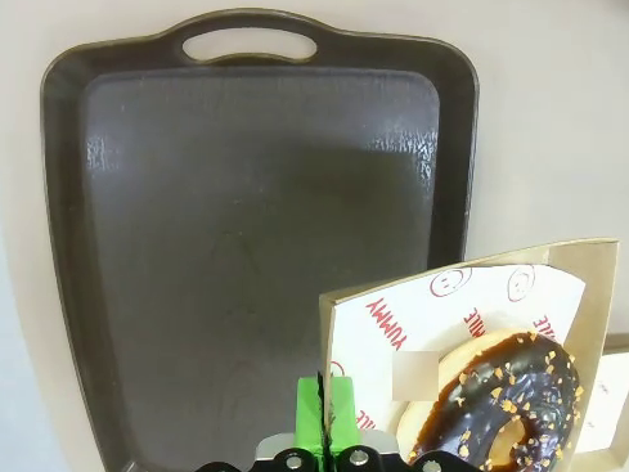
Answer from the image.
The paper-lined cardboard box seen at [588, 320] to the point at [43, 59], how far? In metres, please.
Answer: 0.377 m
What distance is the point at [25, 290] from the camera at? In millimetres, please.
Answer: 339 mm
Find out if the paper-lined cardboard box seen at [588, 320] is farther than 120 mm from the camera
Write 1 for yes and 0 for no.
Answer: 1
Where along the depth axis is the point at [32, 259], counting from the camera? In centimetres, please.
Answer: 33.2 cm
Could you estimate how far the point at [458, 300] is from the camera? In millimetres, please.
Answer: 151 mm
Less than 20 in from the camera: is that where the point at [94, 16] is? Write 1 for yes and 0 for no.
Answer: 1
